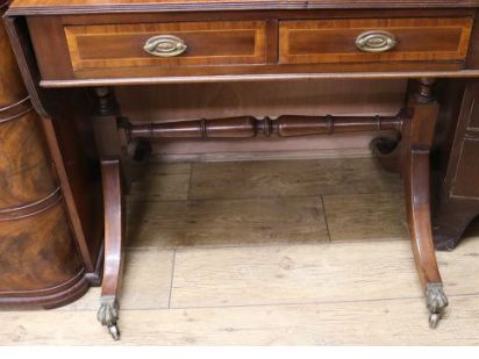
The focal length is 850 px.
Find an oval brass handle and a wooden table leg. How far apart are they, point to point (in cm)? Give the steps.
Oval brass handle: at (165, 45), depth ~ 148.5 cm
Wooden table leg: at (421, 195), depth ~ 191.0 cm
Gap across the image ~ 59.2 cm
Depth gap = 191.0 - 148.5 = 42.5 cm
Total distance = sqrt(gap across the image**2 + depth gap**2) = sqrt(59.2**2 + 42.5**2) = 72.9 cm
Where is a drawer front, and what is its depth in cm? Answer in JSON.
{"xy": [166, 44], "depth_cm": 148.4}
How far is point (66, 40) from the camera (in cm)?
147.6
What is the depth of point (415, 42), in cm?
152.0
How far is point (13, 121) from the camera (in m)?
1.611
